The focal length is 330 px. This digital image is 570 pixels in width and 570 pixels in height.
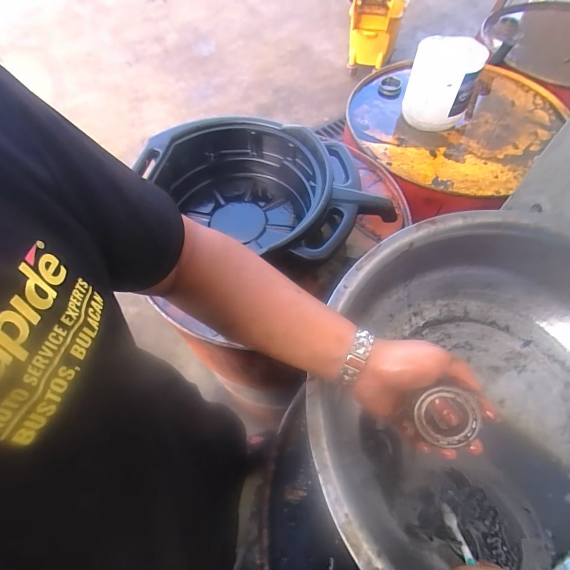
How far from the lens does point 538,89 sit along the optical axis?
92.0 cm

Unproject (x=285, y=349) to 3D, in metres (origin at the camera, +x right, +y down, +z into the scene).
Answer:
(0.000, 0.068, 0.349)

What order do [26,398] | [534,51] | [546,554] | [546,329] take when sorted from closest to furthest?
[26,398] < [546,554] < [546,329] < [534,51]

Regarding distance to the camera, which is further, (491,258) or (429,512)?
(491,258)

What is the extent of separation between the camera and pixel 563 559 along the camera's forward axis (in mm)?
416

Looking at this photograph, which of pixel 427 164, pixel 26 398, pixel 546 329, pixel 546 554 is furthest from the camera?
pixel 427 164

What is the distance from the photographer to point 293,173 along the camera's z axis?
72.2 centimetres

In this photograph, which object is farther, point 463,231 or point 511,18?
point 511,18

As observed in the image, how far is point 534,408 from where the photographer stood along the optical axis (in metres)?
0.503

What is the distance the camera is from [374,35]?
2128 millimetres

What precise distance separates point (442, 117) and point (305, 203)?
0.404m

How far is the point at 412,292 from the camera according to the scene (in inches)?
21.91

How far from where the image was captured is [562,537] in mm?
426

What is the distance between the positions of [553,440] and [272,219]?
600 millimetres

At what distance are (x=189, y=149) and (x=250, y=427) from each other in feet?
3.152

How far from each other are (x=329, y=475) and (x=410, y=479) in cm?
17.8

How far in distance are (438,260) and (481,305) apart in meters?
0.119

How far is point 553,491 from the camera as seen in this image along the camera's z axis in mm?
448

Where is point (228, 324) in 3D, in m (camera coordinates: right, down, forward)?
(-0.061, 0.043, 0.360)

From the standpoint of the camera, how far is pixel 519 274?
1.722 ft

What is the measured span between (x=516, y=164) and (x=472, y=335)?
0.488m

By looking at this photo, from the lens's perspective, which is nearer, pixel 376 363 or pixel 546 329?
pixel 376 363

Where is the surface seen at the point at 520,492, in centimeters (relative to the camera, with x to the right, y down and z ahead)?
(31.9, 28.0, 45.0)
